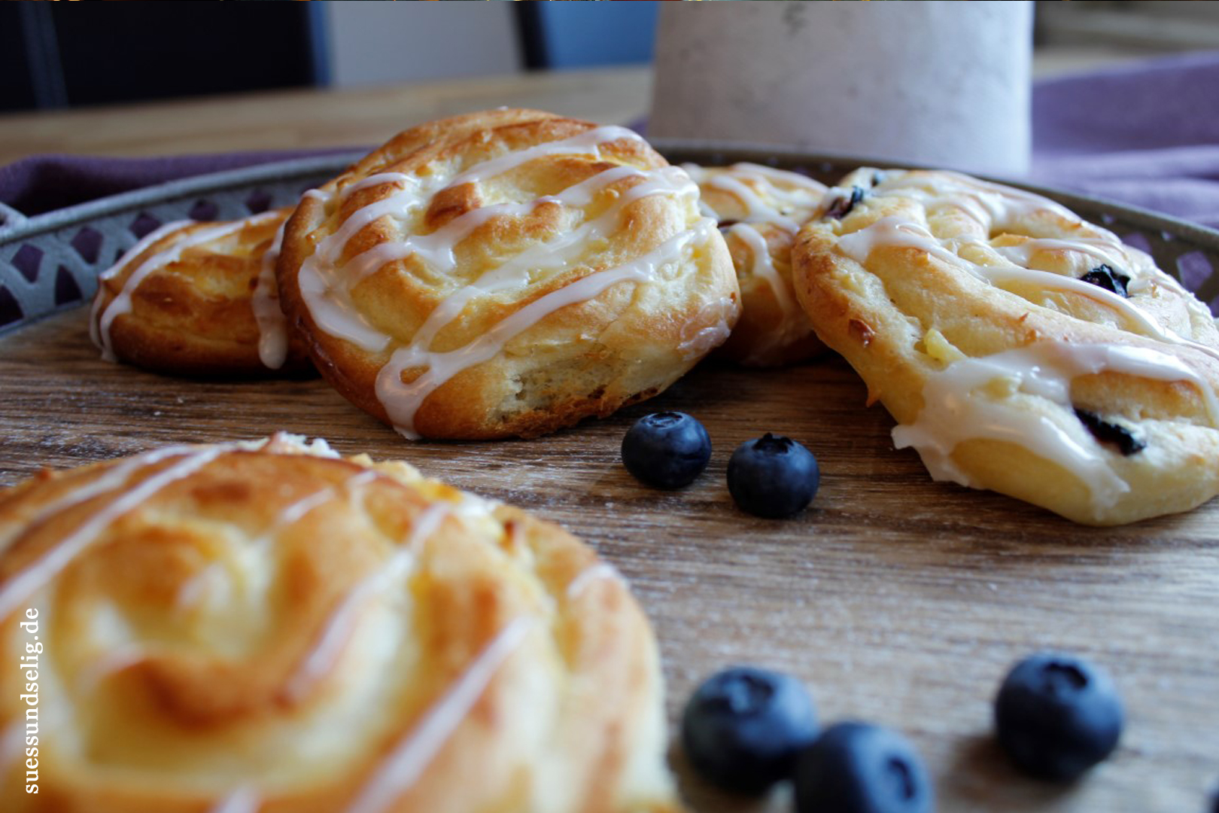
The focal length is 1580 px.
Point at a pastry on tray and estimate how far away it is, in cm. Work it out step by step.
Position in the image: (505, 277)
Edges: (282, 287), (731, 266)
Size in the image = sqrt((731 - 282)^2 + (287 - 266)^2) = 449 px
Physical size ≈ 7.6 cm
Distance = focal length * physical size / size in the image = 1580 * 7.6 / 449 = 26.7 cm
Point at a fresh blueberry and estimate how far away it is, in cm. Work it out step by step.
Position in the image: (747, 728)
Edges: (688, 757), (811, 697)
Size in the image = sqrt((811 - 688)^2 + (757 - 697)^2) = 137 px
Physical size ≈ 1.7 cm
Distance = focal length * physical size / size in the image = 1580 * 1.7 / 137 = 19.6 cm
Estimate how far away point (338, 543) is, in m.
0.201
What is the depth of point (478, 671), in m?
0.189
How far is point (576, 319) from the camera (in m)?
0.260
